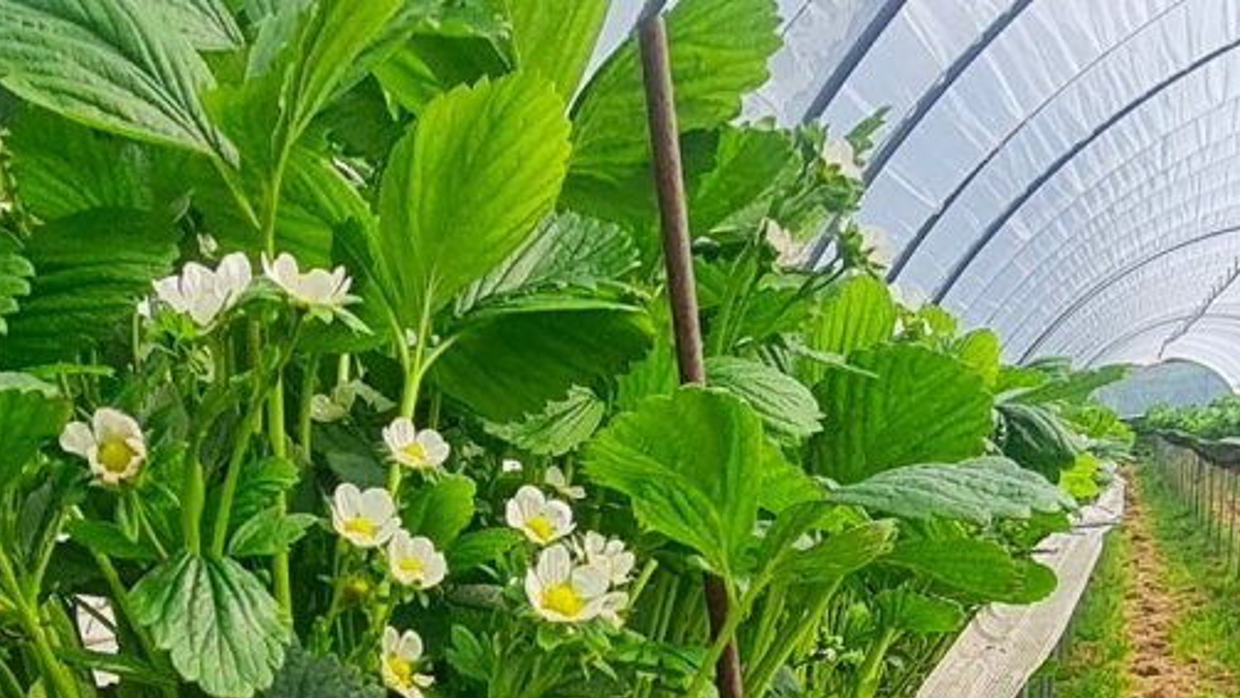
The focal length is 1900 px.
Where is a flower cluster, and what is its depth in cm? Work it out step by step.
Location: (235, 284)
Edges: (139, 302), (348, 284)
Apparent size = sqrt((348 - 139)^2 + (302 - 284)^2) = 210 px
Real size: about 7.0 cm
Distance = focal length * real size / apparent size = 1900 * 7.0 / 210 = 63.3 cm
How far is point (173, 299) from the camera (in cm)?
61.4
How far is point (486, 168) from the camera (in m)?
0.689
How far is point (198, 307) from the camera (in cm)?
61.9
